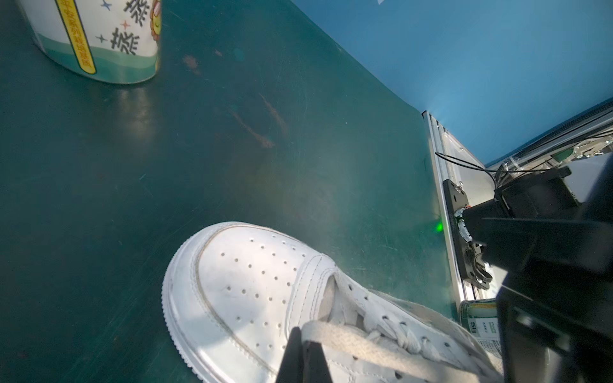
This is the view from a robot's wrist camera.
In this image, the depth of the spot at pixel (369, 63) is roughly 45.7 cm.
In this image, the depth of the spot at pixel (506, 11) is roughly 38.0 cm.
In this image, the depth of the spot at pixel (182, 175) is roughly 17.0 cm.
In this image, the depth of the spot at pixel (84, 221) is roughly 13.0 cm.
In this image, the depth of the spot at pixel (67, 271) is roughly 11.8 cm.
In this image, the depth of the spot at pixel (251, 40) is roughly 27.6 cm.
